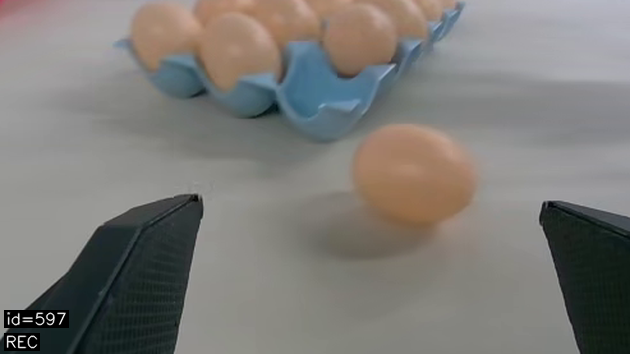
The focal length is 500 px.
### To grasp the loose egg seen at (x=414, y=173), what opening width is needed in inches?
2.0 in

